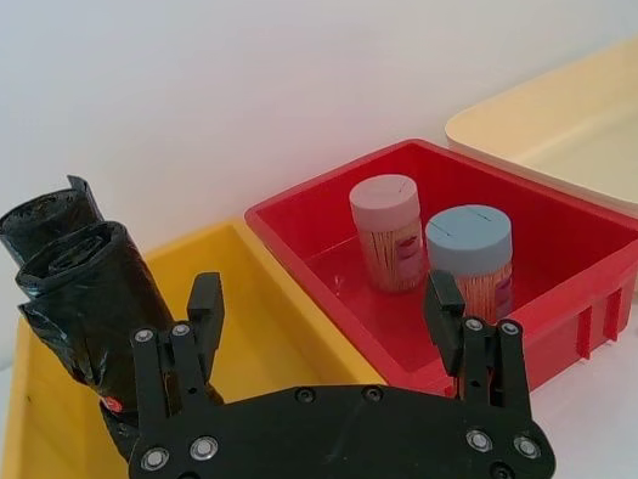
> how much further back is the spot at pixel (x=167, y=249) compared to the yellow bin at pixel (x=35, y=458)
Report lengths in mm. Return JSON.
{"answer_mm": 146}
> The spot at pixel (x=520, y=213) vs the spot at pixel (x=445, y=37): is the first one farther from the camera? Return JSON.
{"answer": false}
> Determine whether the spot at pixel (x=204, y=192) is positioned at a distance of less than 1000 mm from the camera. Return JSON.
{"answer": true}
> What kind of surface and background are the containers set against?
They sit on a white surface in front of a plain white wall.
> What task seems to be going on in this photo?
A gripper seems to be sorting or picking household items in coloured bins.
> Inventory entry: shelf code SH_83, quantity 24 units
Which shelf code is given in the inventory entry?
The shelf code is SH_83.
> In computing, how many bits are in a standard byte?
A standard byte has eight bits.
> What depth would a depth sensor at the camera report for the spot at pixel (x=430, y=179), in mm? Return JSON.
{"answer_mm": 429}
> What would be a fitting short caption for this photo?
Gripper over bins with rolls and toothpicks
